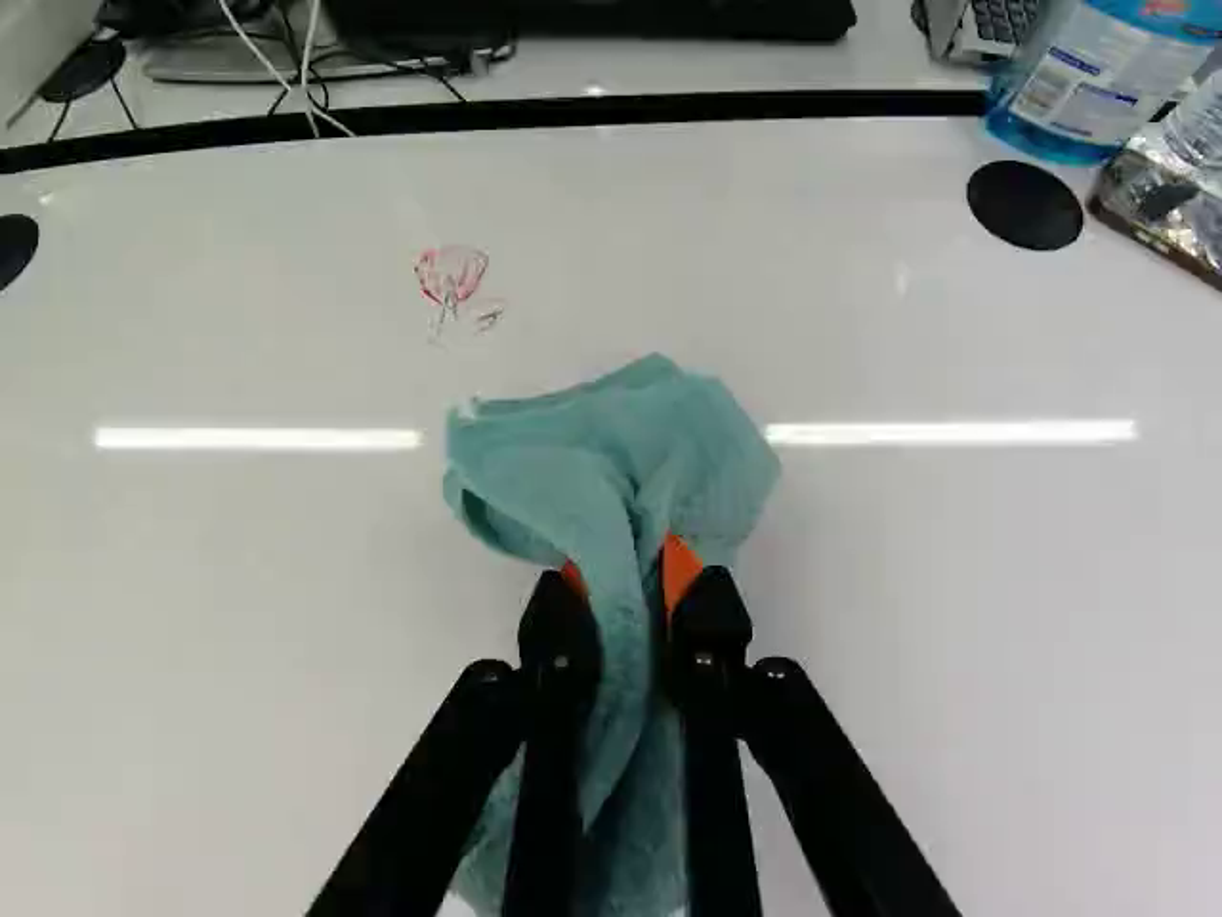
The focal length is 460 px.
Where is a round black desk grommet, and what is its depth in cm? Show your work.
Pixel: (1020, 201)
Edge pixels: (969, 187), (1081, 224)
Span in the image = √((1081 - 969)² + (224 - 187)²) = 118 px
Real span ≈ 8.9 cm
Depth = focal length × real span / span in the image = 460 × 8.9 / 118 = 34.7 cm
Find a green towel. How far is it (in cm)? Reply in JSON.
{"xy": [669, 440], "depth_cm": 16.5}
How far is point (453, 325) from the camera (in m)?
0.317
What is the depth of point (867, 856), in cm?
8.2
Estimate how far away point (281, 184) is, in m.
0.357
